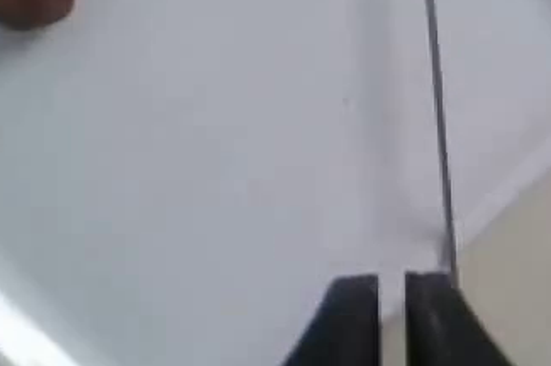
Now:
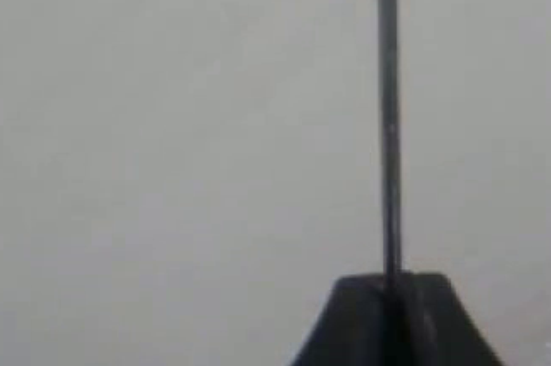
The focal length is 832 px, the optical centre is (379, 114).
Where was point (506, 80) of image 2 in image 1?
out of view
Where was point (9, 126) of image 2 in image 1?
out of view
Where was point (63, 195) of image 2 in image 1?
out of view
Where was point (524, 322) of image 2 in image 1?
out of view
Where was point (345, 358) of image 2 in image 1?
on the gripper
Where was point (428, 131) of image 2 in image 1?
out of view
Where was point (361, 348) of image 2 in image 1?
on the gripper
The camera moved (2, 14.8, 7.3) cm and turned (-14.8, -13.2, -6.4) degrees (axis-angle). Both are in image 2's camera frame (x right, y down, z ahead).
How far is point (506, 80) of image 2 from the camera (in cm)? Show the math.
In image 1: out of view, so can't triangulate
Depth by eye ≈ 22.2 cm
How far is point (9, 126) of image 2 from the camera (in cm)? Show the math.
In image 1: out of view, so can't triangulate
Depth by eye ≈ 25.1 cm
